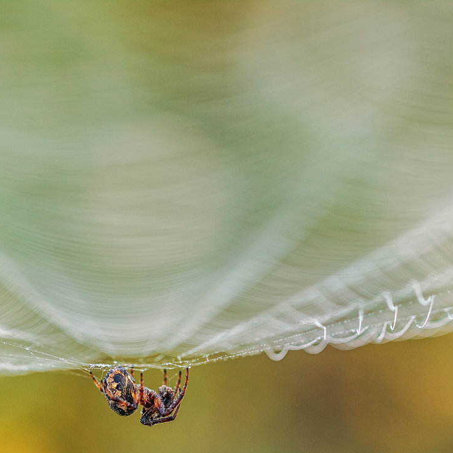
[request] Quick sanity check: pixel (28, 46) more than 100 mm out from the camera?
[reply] no
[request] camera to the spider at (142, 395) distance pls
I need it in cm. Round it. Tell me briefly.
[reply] From the lens, the spider at (142, 395) is about 11 cm away.
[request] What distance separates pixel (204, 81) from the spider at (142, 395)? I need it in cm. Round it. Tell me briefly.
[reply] The distance from pixel (204, 81) to the spider at (142, 395) is 6 cm.
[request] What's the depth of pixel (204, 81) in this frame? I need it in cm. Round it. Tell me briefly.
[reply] The estimated depth of pixel (204, 81) from the camera is 6 cm.
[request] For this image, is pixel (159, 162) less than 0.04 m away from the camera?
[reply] no
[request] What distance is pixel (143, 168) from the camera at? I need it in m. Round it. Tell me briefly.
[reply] The range from the camera to pixel (143, 168) is 0.07 m.
